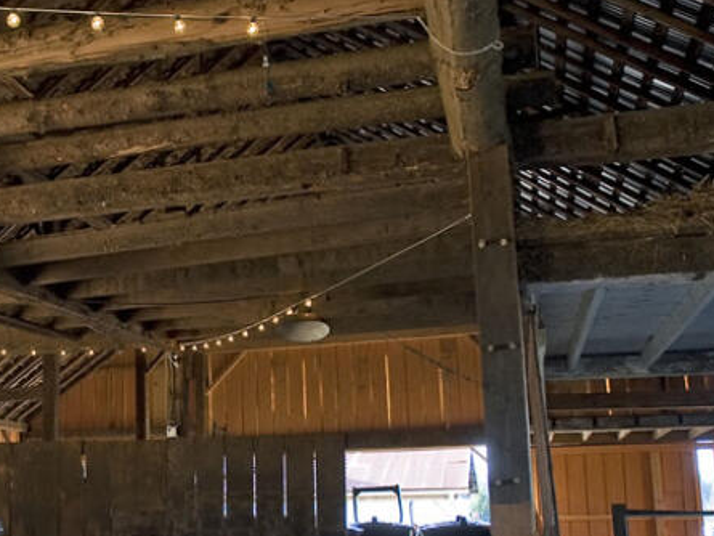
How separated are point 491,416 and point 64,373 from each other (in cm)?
1307

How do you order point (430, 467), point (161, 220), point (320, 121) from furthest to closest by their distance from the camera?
point (430, 467) → point (161, 220) → point (320, 121)

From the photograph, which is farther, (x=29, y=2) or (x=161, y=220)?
(x=161, y=220)

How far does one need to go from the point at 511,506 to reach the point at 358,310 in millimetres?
5264

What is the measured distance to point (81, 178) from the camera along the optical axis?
644 cm

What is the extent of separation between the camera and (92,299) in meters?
9.11

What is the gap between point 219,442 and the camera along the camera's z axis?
9267mm

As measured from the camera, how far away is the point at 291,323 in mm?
9224

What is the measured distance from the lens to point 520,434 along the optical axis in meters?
4.97

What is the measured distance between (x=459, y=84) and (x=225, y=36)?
3.50ft

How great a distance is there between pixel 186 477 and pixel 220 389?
8648 mm

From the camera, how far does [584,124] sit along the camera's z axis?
566 centimetres

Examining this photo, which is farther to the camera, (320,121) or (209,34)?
(320,121)

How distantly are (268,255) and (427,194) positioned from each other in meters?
1.87

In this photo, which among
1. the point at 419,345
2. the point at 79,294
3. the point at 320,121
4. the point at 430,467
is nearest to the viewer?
the point at 320,121

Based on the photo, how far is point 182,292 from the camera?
29.2ft

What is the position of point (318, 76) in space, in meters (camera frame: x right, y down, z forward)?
(-0.22, -0.94, 5.29)

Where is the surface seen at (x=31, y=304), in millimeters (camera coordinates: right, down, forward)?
(-2936, 315, 8995)

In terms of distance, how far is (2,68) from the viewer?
4.79 meters

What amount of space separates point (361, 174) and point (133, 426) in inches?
461

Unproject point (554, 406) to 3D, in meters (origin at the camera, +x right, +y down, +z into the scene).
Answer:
(2.61, 1.96, 15.09)

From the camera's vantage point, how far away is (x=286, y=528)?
8.84 meters

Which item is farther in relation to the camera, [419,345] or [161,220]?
[419,345]
